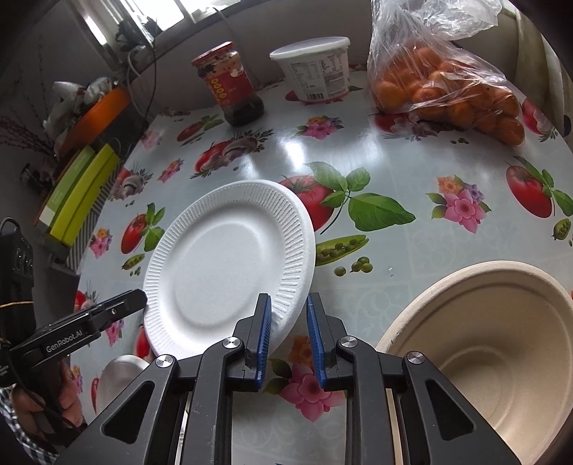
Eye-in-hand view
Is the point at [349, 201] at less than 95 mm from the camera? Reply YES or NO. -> NO
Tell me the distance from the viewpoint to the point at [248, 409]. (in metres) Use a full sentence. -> In camera coordinates, the point at [248, 409] has a depth of 0.116 m.
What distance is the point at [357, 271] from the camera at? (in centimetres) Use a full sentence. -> Relative to the camera, the point at [357, 271] sits at a depth of 14.1 cm.
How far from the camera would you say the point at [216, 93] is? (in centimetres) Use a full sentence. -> The camera sees the point at [216, 93] at a depth of 25.6 cm.
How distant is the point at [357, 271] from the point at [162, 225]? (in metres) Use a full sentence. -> distance from the point at [162, 225] to the point at [357, 271] is roughly 0.230 m
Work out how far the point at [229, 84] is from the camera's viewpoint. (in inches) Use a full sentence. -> Relative to the camera, the point at [229, 84] sits at a depth of 9.5 in.
